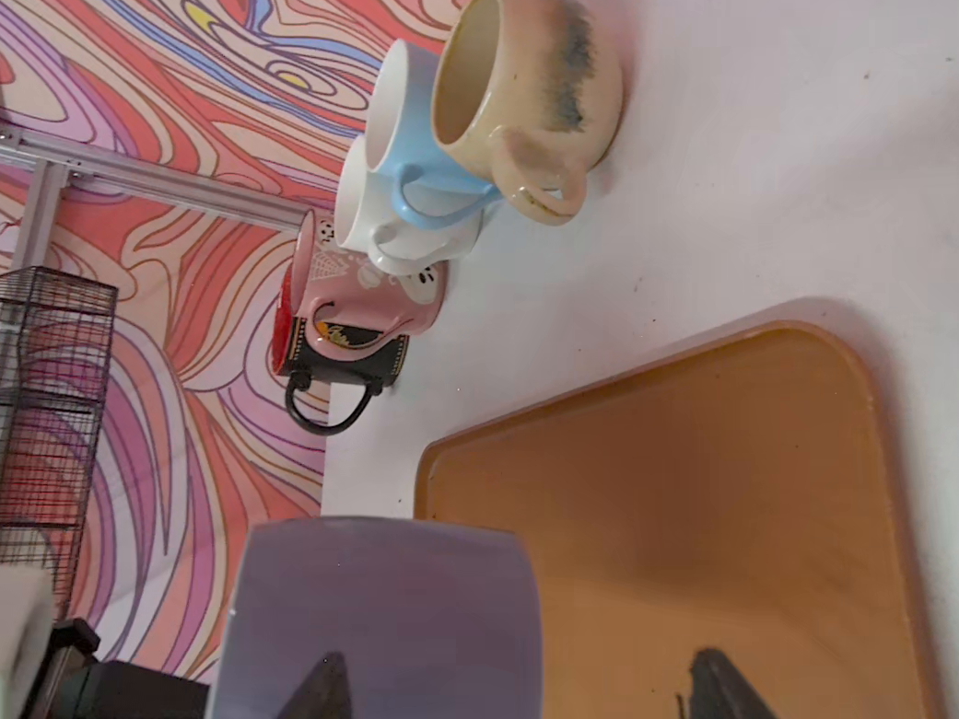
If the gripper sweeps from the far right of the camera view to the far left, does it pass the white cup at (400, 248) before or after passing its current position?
After.

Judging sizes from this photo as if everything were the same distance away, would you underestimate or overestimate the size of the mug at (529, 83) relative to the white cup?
Overestimate.

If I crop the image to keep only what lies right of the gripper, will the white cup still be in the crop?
No.

